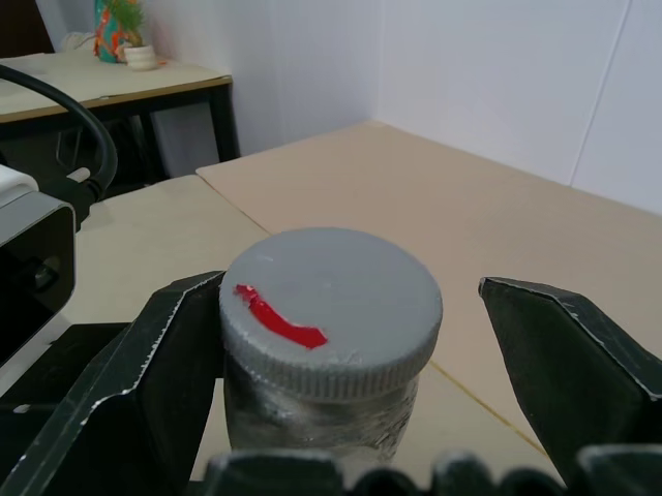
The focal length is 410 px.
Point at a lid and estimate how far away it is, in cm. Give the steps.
Position in the image: (331, 309)
Endpoints: (220, 314), (442, 314)
Size in the image = 442 - 220 = 222 px
Physical size ≈ 4.3 cm
Distance from the camera = focal length * physical size / size in the image = 410 * 4.3 / 222 = 7.9 cm
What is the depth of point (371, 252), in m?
0.09
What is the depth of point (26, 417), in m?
0.10
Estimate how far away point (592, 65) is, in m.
0.49
